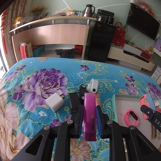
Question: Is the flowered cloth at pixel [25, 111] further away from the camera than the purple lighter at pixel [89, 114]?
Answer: Yes

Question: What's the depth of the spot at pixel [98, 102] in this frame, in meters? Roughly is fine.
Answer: 0.22 m or so.

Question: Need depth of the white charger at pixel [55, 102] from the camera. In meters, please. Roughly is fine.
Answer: 0.20 m, roughly.

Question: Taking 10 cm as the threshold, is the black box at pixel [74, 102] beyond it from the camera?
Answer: Yes

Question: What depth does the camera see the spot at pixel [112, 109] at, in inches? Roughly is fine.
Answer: Close to 9 in.

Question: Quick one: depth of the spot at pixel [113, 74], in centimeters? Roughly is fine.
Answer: The depth is 35 cm.

